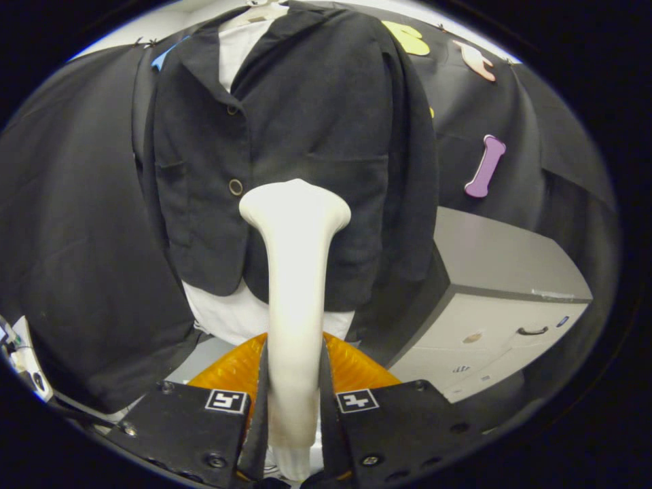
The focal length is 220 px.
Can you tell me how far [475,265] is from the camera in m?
0.253

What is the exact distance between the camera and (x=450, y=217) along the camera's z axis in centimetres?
38.7

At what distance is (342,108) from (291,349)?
268 millimetres

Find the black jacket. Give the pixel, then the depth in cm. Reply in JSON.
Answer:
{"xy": [291, 122], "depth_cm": 21.6}

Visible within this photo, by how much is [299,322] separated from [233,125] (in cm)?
25.5

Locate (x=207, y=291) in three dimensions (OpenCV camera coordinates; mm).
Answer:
(-198, 92, 322)

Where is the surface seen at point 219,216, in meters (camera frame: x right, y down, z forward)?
(-0.144, -0.045, 0.270)

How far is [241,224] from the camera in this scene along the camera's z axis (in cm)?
26.8

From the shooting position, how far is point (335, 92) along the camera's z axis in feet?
0.638

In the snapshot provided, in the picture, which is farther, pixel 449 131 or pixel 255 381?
pixel 449 131

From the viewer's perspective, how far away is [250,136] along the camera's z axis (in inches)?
8.88

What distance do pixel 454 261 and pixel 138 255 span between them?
1099 mm

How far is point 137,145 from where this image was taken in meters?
0.544

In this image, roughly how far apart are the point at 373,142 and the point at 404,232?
136 millimetres

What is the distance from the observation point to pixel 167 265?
2.906 ft

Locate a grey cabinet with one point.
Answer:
(502,299)

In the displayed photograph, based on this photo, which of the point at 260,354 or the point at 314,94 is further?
the point at 314,94

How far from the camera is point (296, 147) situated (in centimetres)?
23.0

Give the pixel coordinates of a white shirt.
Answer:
(238, 47)

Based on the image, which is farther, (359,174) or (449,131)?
(449,131)

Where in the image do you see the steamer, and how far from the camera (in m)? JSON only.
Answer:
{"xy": [295, 285], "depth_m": 0.127}
